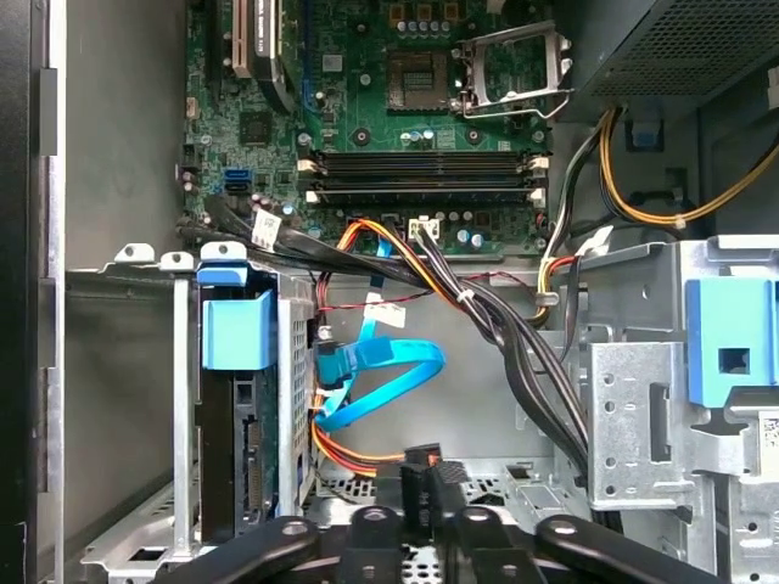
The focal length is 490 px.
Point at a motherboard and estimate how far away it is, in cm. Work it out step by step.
Location: (329, 121)
Endpoints: (186, 129), (548, 129)
Apparent span = 548 − 186 = 362 px
Actual span ≈ 24.3 cm
Depth = focal length × actual span ÷ apparent span = 490 × 24.3 ÷ 362 = 32.9 cm
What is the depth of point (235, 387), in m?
0.185
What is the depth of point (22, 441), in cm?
16.5
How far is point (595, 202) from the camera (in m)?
0.328
